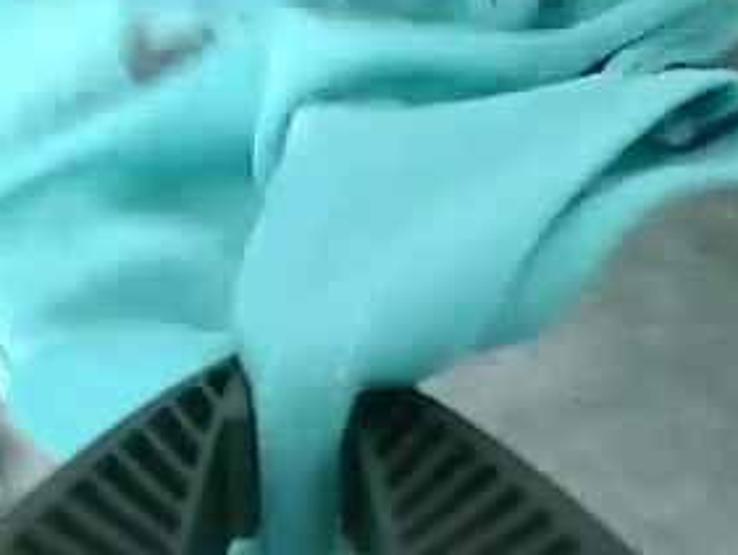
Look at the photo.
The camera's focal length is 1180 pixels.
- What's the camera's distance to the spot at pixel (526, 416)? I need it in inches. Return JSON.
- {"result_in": 12.4}
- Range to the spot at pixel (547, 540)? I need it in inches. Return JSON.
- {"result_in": 4.0}
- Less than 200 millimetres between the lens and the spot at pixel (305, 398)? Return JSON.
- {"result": true}
